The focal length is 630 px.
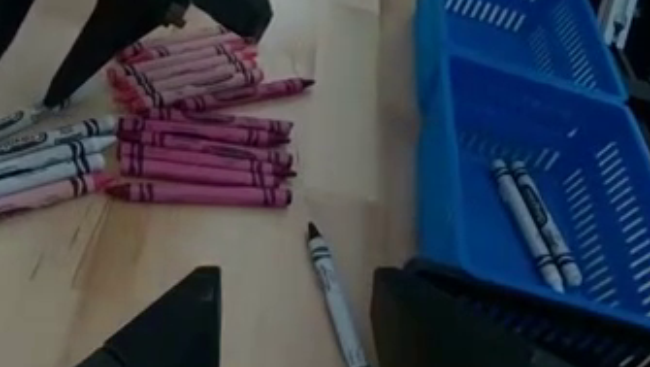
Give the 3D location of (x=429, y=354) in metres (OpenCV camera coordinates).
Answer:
(0.013, 0.022, 0.083)

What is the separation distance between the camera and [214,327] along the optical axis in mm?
86

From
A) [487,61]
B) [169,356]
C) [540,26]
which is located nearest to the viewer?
[169,356]

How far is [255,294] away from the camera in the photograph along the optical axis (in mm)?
275

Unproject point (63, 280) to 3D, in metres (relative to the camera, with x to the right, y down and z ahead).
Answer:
(-0.108, 0.040, 0.247)

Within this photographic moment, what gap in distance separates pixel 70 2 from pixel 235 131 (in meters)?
0.141

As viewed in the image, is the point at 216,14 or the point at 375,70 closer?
the point at 216,14

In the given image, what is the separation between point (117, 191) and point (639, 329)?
0.744 feet

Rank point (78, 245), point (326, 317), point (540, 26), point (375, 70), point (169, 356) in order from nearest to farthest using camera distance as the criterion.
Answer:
point (169, 356), point (78, 245), point (326, 317), point (375, 70), point (540, 26)

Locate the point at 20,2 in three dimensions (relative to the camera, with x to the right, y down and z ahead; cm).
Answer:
(-14.7, -8.7, 28.7)

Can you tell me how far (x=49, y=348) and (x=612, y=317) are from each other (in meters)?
0.218

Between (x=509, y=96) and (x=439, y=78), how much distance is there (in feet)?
0.177

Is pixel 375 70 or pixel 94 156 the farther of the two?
pixel 375 70

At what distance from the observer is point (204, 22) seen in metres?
0.397

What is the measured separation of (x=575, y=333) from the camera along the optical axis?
26.4 cm

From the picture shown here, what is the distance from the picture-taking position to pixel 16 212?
26.1cm

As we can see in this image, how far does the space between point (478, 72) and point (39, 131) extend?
0.768ft

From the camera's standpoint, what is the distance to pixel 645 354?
0.887 feet

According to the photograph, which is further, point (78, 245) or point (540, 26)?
point (540, 26)

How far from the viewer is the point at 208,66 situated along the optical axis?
0.358 meters

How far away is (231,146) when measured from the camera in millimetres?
325

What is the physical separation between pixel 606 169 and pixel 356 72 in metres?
0.155

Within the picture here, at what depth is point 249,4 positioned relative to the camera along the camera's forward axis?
0.865ft
